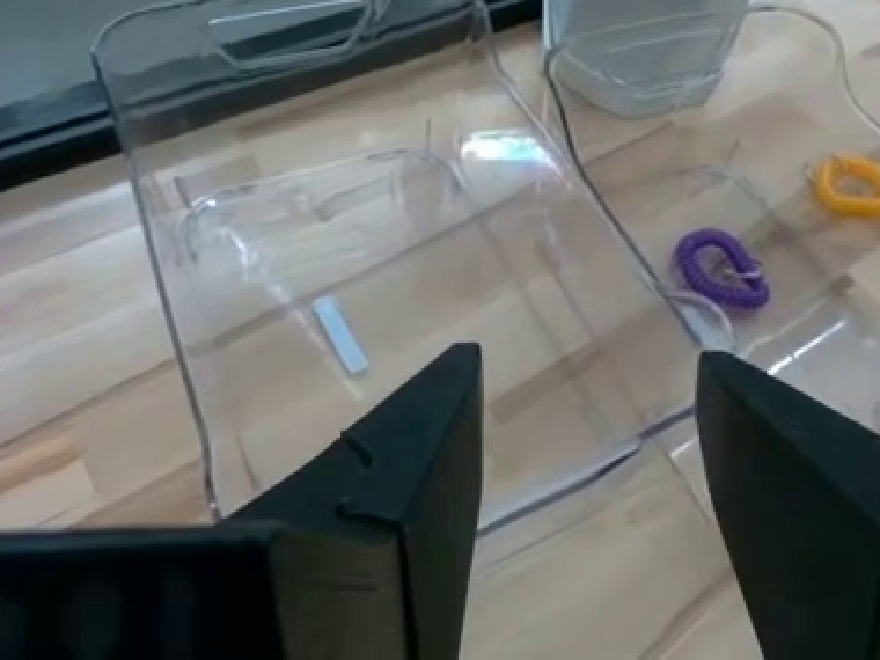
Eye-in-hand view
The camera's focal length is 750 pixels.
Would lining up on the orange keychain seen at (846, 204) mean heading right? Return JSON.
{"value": true}

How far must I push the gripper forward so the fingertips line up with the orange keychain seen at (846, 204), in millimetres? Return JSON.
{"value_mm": 340}

